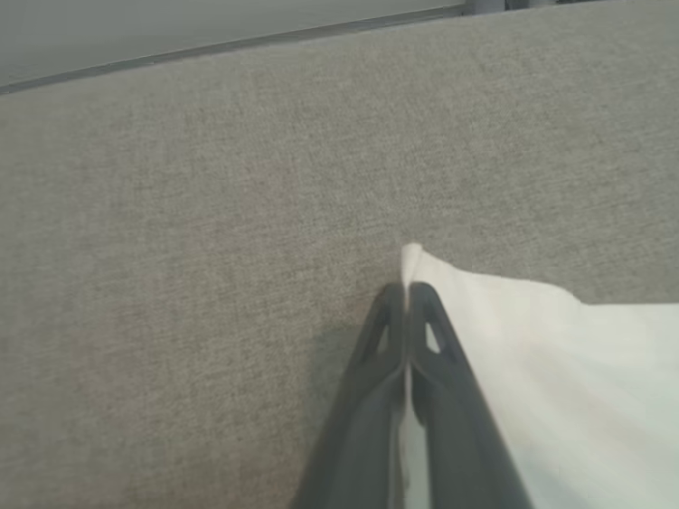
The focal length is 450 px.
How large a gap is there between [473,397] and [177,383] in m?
0.08

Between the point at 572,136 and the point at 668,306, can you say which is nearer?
the point at 668,306

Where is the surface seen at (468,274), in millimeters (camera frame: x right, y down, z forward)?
(37, 6, 127)

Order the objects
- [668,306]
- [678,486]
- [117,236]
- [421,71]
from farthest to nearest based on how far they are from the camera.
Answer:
[421,71]
[117,236]
[668,306]
[678,486]

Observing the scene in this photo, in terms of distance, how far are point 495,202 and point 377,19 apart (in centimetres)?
46.6

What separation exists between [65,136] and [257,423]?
116mm

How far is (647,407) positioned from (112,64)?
22.38 inches

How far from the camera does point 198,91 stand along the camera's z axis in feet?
0.55

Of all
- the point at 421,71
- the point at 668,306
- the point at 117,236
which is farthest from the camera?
the point at 421,71

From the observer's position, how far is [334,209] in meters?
0.14

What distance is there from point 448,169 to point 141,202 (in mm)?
96

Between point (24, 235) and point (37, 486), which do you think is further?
point (24, 235)

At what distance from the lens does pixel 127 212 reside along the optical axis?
0.14m

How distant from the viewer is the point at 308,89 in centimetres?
16.4

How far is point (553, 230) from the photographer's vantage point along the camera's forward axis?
132 mm

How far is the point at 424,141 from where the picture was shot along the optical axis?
5.88 inches

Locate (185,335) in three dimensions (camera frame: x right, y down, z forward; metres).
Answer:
(-0.040, 0.022, 0.127)

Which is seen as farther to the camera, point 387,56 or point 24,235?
point 387,56

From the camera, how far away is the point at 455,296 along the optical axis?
121 mm

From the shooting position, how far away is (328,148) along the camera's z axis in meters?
0.15

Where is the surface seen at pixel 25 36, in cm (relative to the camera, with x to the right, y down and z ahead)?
(-30.2, -21.1, 46.4)

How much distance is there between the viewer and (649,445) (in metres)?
0.10

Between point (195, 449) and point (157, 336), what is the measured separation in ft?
0.10
